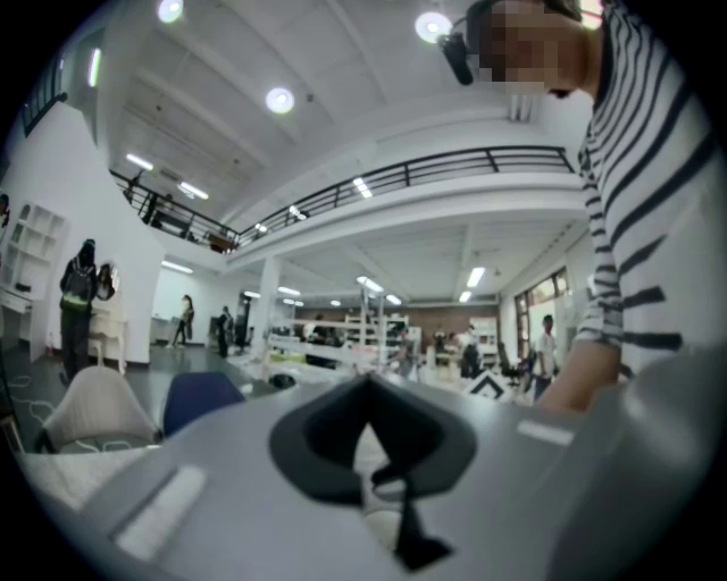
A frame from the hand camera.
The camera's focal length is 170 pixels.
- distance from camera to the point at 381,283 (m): 4.6
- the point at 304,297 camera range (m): 2.8
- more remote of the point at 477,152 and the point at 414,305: point at 414,305
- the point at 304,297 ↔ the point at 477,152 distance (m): 3.6
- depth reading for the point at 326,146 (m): 3.4
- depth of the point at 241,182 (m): 4.7
